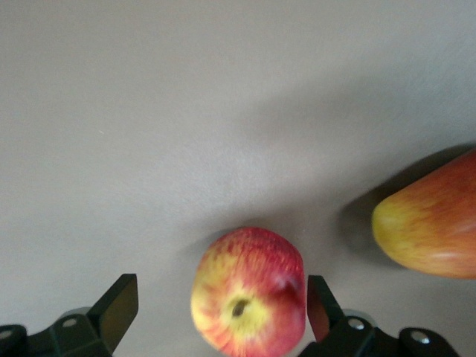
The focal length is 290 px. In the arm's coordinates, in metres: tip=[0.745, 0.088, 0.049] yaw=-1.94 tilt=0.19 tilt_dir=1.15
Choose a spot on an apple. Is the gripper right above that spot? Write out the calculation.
Apple: pixel (249, 292)
Where the gripper would land: (222, 290)
Error right in the image ≈ 0.017 m
Error up in the image ≈ 0.006 m
Image right, in the arm's axes = (cos(yaw), sin(yaw)) = (cos(-1.94), sin(-1.94)) = (-0.361, -0.933)
Image up, in the arm's axes = (-sin(yaw), cos(yaw)) = (0.933, -0.361)
Move = error right * image right + error up * image up = 0.017 * (-0.361, -0.933) + 0.006 * (0.933, -0.361) = (-0.001, -0.018) m
New position = tip + move = (0.745, 0.088) + (-0.001, -0.018) = (0.744, 0.070) m
Distance to move = sqrt((-0.001)^2 + (-0.018)^2) = 0.018 m
Lined up (within 0.02 m)? 0.018 < 0.02, so yes
